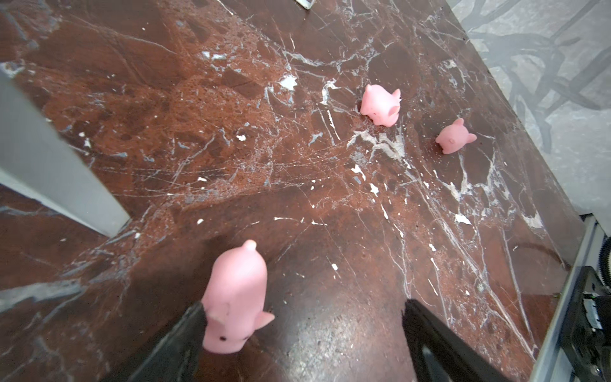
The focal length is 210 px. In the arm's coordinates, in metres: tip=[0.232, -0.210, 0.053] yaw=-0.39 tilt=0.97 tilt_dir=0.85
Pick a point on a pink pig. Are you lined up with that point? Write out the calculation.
Pink pig: at (234, 295)
Spot straight below the gripper: (270, 308)
Offset right in the picture ≈ -0.027 m
Offset up in the picture ≈ 0.007 m
Picture right, in the arm's axes = (cos(yaw), sin(yaw)) = (cos(-0.39), sin(-0.39)) = (0.925, -0.380)
Picture up, in the arm's axes = (-sin(yaw), cos(yaw)) = (0.380, 0.925)
Move = offset right × picture right + offset up × picture up = -0.027 × (0.925, -0.380) + 0.007 × (0.380, 0.925) = (-0.022, 0.017) m
Goal = tip + move = (0.232, -0.210) + (-0.022, 0.017) = (0.210, -0.193) m
Length of the move = √((-0.022)² + 0.017²) = 0.028 m
Lined up (within 0.02 m)? 0.028 ≥ 0.02, so no
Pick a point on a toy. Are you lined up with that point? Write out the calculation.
Toy: at (455, 137)
Spot straight below the gripper: (270, 308)
Offset right in the picture ≈ 0.221 m
Offset up in the picture ≈ 0.173 m
Picture right, in the arm's axes = (cos(yaw), sin(yaw)) = (cos(-0.39), sin(-0.39)) = (0.925, -0.380)
Picture up, in the arm's axes = (-sin(yaw), cos(yaw)) = (0.380, 0.925)
Move = offset right × picture right + offset up × picture up = 0.221 × (0.925, -0.380) + 0.173 × (0.380, 0.925) = (0.270, 0.076) m
Goal = tip + move = (0.232, -0.210) + (0.270, 0.076) = (0.502, -0.134) m
Length of the move = √(0.270² + 0.076²) = 0.280 m
Lined up (within 0.02 m)? 0.280 ≥ 0.02, so no
